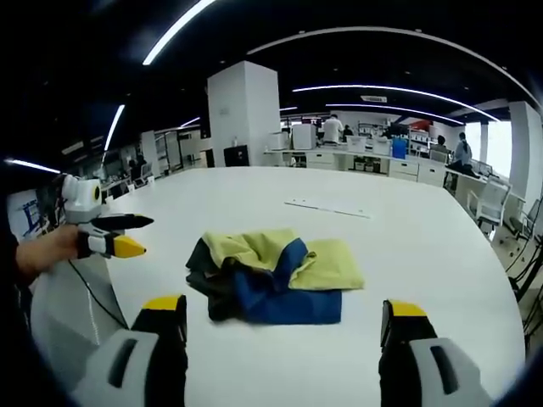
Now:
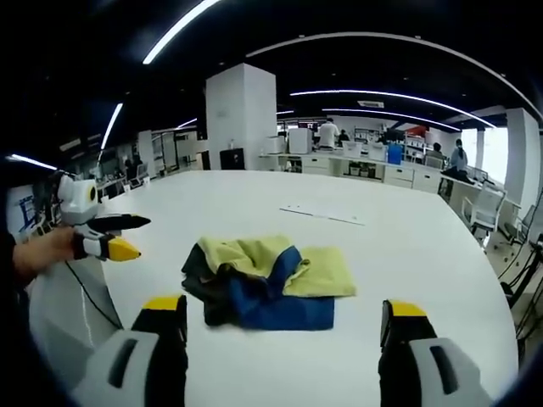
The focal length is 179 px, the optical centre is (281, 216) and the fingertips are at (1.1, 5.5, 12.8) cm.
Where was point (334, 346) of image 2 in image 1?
[341, 340]
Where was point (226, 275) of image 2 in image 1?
[230, 268]
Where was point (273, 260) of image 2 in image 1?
[278, 253]
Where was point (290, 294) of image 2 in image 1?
[296, 287]
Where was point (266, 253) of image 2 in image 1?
[272, 247]
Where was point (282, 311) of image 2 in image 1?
[288, 304]
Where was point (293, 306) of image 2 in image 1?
[300, 299]
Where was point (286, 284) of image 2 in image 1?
[292, 277]
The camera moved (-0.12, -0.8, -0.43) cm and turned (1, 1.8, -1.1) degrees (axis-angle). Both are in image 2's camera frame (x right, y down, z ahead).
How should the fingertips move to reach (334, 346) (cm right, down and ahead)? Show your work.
In image 1: (341, 340)
Lens distortion: too large to triangulate
Estimated depth ≈ 18.2 cm
Right of the camera ≈ 7.1 cm
Down from the camera ≈ 17.1 cm
From the fingertips = (right, down, depth) - fingertips = (7.1, 17.1, 18.2) - (1.1, 5.5, 12.8) = (6.0, 11.6, 5.4) cm
Would closing now pinch that exact spot? no
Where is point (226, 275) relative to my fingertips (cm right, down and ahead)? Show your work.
In image 1: (230, 268)
Lens distortion: small
Without the rotation = (230, 268) rotated by (-1, -1.8, 1.1) degrees = (223, 271)
Parallax in y = 271 - 275 = -4 px, too small to triangulate
Estimated depth ≈ 27.0 cm
Right of the camera ≈ -9.0 cm
Down from the camera ≈ 9.5 cm
From the fingertips = (right, down, depth) - fingertips = (-9.0, 9.5, 27.0) - (1.1, 5.5, 12.8) = (-10.1, 4.0, 14.2) cm
Would closing now pinch that exact spot? no
